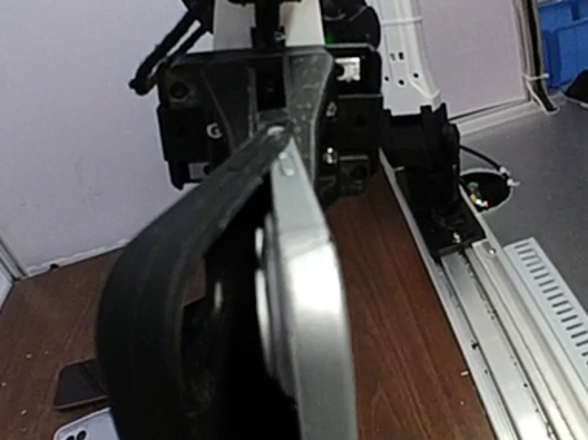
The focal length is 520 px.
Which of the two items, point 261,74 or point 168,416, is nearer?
point 168,416

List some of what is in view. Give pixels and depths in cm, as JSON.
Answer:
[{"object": "phone case", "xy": [168, 349], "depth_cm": 6.1}]

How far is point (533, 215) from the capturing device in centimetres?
58.1

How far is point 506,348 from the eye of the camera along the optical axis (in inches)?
18.00

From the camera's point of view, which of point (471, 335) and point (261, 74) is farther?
point (471, 335)

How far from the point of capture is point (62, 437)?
533 mm

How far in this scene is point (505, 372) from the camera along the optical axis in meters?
0.432

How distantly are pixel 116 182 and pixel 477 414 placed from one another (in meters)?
0.681

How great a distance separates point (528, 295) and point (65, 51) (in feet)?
2.372

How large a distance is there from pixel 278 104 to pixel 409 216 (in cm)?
48.3

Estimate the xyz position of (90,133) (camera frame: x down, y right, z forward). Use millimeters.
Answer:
(-139, -336, 804)

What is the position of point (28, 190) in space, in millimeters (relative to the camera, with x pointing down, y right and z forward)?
(-48, -479, 855)

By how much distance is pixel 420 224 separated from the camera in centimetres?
63.5

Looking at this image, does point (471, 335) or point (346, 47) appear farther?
point (471, 335)

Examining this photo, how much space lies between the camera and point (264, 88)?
0.690ft

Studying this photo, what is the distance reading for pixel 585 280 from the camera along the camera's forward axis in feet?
1.562

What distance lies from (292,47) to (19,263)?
913 mm

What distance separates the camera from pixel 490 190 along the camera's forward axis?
0.645 metres
